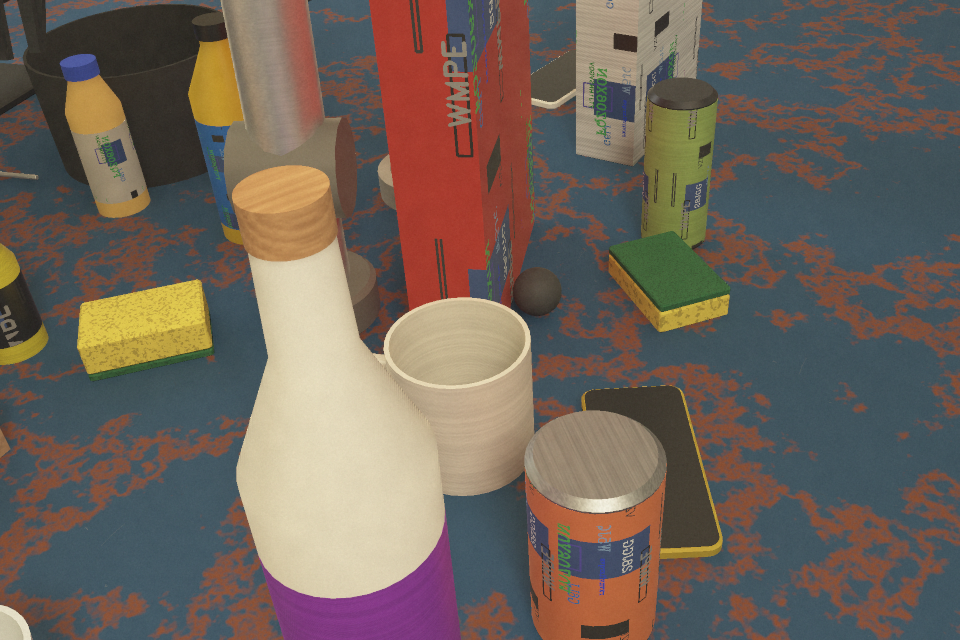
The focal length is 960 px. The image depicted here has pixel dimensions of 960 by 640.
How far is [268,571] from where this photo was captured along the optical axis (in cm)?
36.8

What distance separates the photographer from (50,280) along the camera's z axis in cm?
82.1

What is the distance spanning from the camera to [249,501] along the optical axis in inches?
13.64

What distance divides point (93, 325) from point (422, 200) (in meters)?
0.28

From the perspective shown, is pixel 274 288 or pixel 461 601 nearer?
pixel 274 288

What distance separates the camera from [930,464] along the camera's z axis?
592 millimetres

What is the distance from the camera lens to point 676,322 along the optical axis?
70.9 cm

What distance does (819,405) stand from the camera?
0.64 meters

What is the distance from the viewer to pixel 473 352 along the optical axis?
25.01 inches

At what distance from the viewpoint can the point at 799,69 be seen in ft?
3.52

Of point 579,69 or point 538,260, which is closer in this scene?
point 538,260

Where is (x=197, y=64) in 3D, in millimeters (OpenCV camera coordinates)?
(-226, -204, 770)

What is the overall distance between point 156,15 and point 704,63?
23.98 inches

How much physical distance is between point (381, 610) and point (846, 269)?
536mm

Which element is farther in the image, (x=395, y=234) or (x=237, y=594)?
(x=395, y=234)

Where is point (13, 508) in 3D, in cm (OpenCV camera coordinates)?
(-29.5, 11.9, 61.0)

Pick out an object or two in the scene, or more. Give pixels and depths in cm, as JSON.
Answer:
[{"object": "bottle", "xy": [103, 139], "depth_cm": 85.5}]

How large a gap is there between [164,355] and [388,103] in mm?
271
